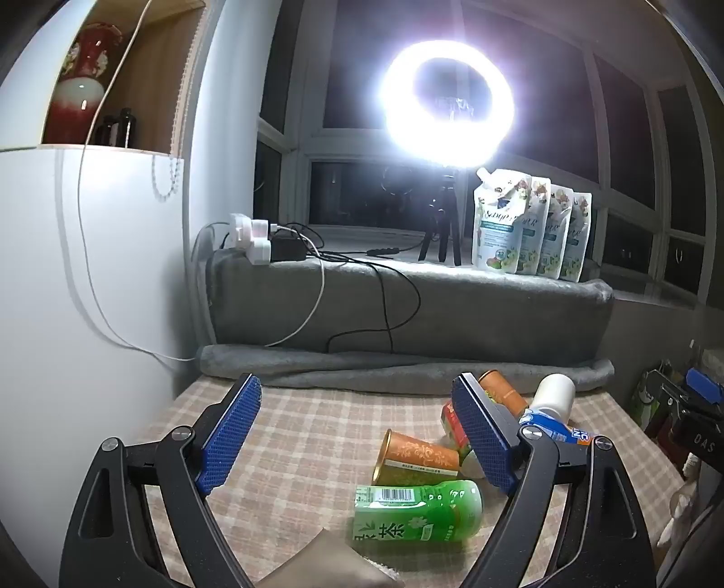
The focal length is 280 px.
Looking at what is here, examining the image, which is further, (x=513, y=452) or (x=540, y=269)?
(x=540, y=269)

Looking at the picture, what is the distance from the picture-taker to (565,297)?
16.90 inches

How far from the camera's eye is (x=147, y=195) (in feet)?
1.067

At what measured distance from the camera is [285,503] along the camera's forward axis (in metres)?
0.235

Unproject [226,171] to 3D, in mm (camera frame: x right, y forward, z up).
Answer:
(-307, 552, 302)

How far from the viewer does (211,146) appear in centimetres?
46.6

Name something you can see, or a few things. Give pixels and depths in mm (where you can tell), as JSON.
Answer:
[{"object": "orange-gold cup", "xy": [418, 457], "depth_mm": 253}, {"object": "white cup", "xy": [551, 394], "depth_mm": 328}, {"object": "green tea cup", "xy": [418, 511], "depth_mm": 186}, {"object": "white cabinet", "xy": [96, 270]}, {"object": "blue-orange cup", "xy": [556, 430], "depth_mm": 263}, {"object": "checked tablecloth", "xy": [308, 434], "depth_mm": 346}]

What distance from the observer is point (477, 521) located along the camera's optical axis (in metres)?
0.174

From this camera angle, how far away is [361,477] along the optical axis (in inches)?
11.18

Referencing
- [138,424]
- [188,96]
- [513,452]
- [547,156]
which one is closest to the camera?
[513,452]

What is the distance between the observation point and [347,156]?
3.529ft

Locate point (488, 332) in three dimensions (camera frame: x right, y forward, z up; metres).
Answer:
(0.234, 0.459, -0.058)

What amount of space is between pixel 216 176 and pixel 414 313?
50.3 cm

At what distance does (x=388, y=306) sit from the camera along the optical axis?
0.455m

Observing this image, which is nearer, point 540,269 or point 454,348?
point 454,348

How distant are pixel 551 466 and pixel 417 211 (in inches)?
49.00

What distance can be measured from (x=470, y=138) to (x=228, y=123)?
53.8 cm

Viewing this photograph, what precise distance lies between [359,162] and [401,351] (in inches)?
36.95
